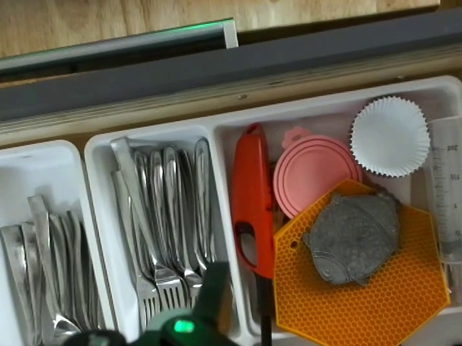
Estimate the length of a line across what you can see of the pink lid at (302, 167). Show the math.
Real size ≈ 8.3 cm
Opposite edges: (272, 183), (346, 144)
Size in the image = sqrt((346 - 272)^2 + (183 - 144)^2) = 84 px
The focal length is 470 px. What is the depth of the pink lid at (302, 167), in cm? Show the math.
Depth = focal length * real size / size in the image = 470 * 8.3 / 84 = 46.4 cm
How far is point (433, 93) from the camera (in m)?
0.459
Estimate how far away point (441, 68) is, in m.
0.442
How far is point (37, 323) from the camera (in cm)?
50.8
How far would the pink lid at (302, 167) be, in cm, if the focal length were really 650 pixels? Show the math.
Depth = focal length * real size / size in the image = 650 * 8.3 / 84 = 64.2 cm
